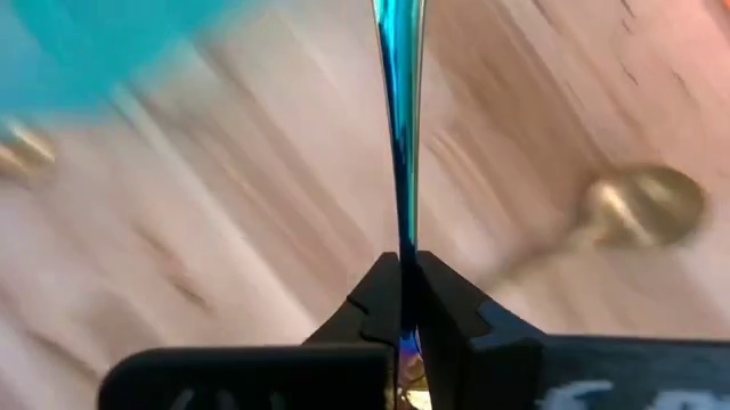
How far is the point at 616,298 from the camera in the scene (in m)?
0.172

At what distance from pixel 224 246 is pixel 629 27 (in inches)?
8.53

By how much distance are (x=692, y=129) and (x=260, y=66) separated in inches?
7.62

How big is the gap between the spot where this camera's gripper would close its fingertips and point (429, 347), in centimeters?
3.2

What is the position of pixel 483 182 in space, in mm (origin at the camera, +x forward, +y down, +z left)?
(172, -10, -52)

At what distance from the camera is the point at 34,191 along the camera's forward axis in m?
0.219

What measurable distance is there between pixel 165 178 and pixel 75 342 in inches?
5.36

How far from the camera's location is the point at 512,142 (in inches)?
6.55

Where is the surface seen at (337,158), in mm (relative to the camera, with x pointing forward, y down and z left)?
(182, -23, 17)

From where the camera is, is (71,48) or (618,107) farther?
(71,48)

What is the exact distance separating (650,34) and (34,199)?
33.1cm

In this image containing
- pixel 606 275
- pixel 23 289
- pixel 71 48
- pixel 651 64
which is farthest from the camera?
pixel 23 289

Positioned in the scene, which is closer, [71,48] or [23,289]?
[71,48]

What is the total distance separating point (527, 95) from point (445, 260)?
85mm

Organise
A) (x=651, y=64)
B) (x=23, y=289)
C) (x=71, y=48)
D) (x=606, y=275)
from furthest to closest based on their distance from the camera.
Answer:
(x=23, y=289)
(x=71, y=48)
(x=606, y=275)
(x=651, y=64)

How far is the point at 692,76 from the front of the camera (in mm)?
149

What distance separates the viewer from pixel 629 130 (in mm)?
157

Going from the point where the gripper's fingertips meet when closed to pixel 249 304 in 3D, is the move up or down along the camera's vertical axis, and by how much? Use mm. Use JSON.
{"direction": "down", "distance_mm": 38}

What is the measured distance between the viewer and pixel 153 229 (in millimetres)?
210

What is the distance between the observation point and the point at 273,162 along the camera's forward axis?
188mm

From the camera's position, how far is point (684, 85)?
15.0cm

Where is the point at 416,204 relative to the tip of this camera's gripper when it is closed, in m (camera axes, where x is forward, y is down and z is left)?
(0.070, -0.019, -0.011)

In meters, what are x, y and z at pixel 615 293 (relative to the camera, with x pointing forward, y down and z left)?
(0.171, 0.042, -0.114)

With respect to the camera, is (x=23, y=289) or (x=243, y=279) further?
(x=23, y=289)

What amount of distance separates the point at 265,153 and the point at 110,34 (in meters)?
0.103

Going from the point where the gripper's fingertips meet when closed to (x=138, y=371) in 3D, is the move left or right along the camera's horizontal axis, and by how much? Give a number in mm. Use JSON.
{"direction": "left", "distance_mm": 33}

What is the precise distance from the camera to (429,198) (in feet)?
0.584
